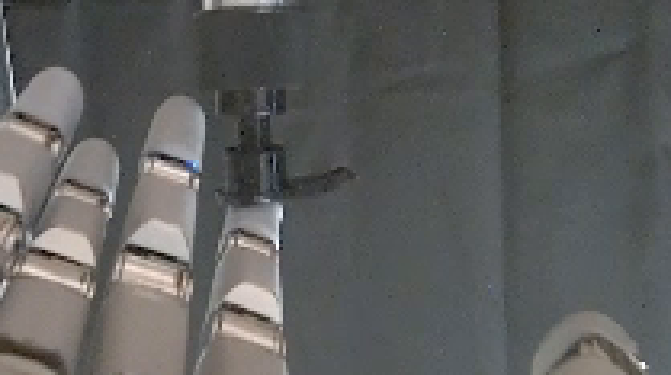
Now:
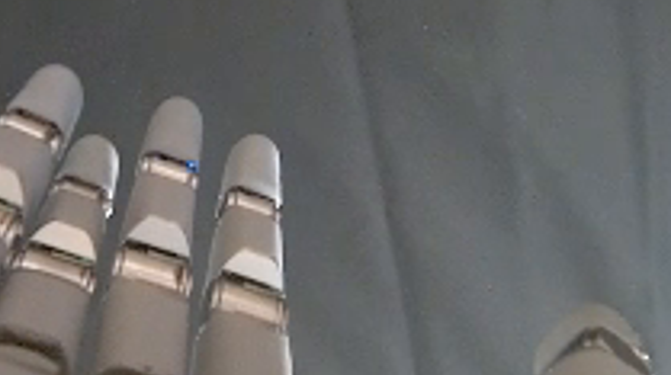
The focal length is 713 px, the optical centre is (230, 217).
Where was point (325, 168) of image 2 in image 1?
out of view
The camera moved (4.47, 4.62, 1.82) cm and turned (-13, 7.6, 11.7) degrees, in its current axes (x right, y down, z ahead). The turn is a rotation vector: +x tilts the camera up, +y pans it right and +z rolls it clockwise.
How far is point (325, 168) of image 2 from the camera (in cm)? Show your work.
Same point in image 1: out of view, so can't triangulate
Estimated depth ≈ 65.2 cm
